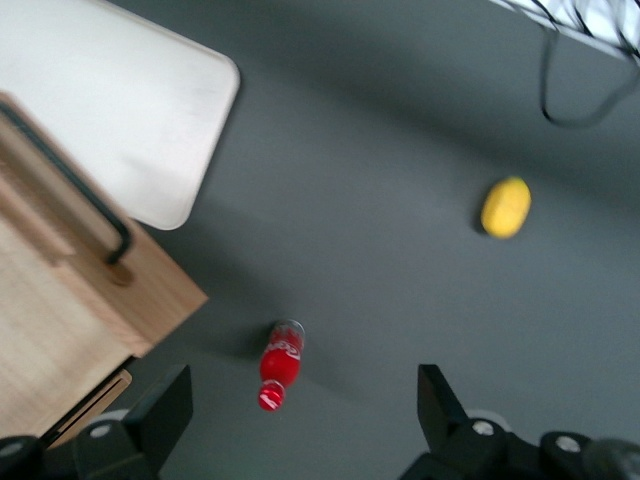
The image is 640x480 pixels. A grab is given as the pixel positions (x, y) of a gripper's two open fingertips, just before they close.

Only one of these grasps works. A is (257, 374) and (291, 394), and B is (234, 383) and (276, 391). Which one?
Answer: A

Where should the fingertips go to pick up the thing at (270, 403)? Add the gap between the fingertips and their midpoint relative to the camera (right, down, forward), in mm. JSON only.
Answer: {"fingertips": [[252, 382], [293, 390]], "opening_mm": 50, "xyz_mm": [-62, 176, 461]}

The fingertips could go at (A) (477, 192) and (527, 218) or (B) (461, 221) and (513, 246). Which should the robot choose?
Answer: A

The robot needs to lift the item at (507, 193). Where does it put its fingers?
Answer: [[476, 197], [525, 219]]

